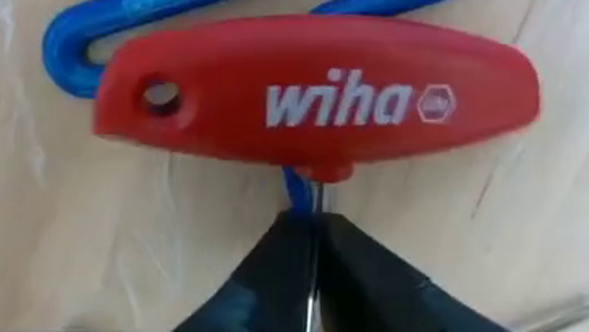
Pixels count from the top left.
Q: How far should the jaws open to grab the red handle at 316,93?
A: Best guess: 27 mm.
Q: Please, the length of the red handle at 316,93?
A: About 74 mm, I think.
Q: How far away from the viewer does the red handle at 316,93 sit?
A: I'd say 81 mm.
